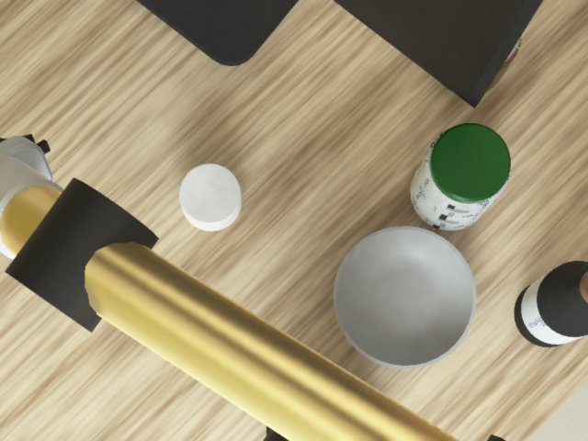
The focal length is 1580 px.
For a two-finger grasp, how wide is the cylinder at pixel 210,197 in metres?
Approx. 0.05 m
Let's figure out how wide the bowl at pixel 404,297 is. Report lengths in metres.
Approx. 0.12 m
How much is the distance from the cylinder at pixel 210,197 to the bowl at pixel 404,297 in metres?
Approx. 0.19 m
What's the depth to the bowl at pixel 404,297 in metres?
Approx. 1.39 m
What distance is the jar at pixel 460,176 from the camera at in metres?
Approx. 1.26 m
